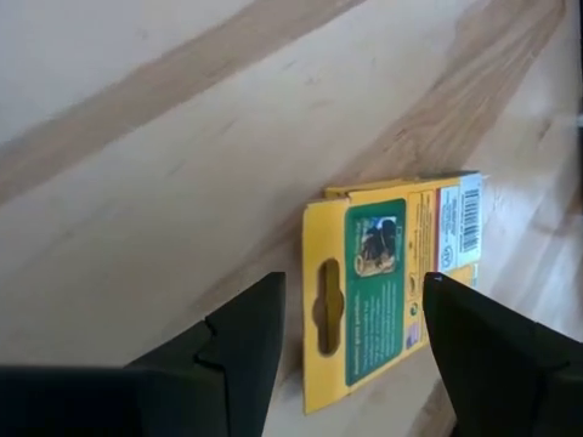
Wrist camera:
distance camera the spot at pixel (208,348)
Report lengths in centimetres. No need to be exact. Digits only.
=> 6
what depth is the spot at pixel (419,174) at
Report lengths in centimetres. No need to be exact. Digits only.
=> 17
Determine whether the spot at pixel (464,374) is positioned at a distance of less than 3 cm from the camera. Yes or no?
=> no
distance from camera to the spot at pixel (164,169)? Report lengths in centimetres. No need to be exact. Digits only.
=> 9
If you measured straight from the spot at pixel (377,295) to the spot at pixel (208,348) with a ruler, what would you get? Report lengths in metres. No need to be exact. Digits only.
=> 0.09
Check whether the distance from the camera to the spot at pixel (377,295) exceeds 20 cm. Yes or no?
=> no
